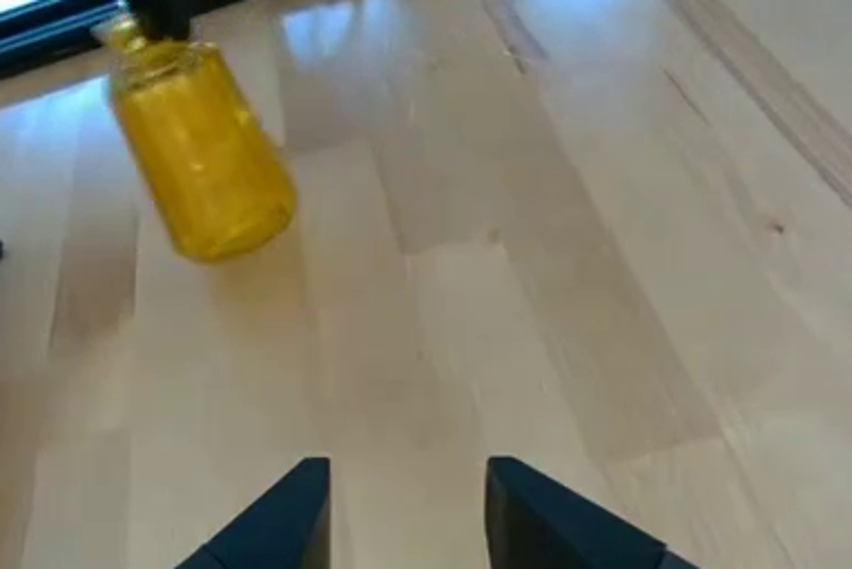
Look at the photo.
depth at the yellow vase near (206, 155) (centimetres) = 30.4
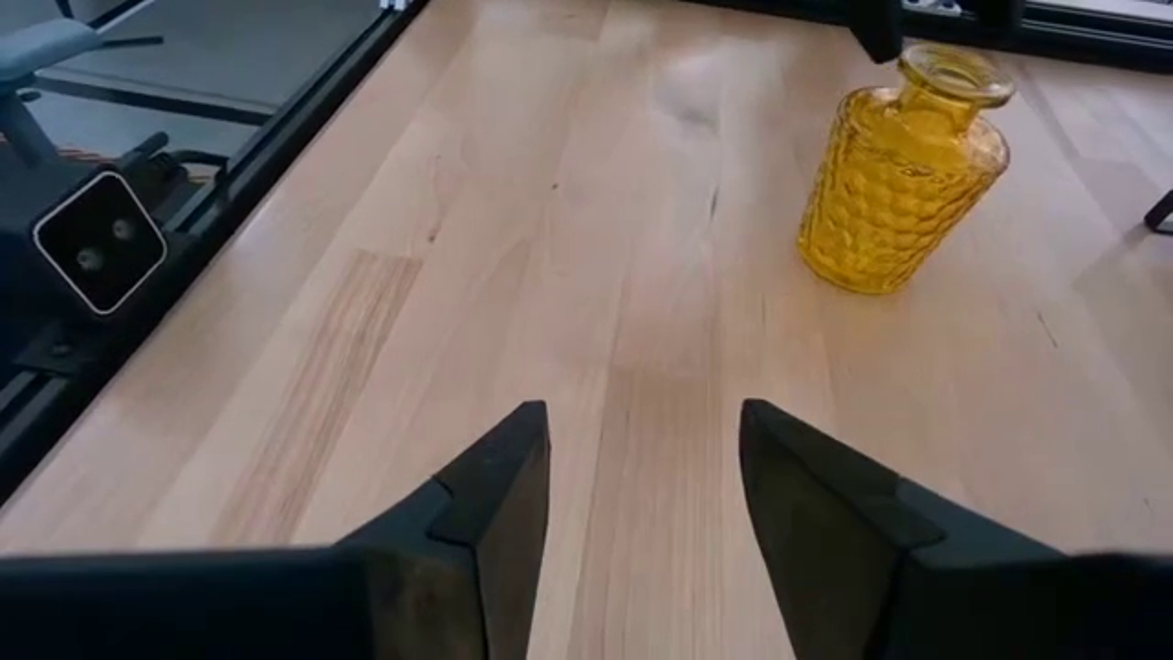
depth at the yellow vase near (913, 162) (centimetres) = 24.1
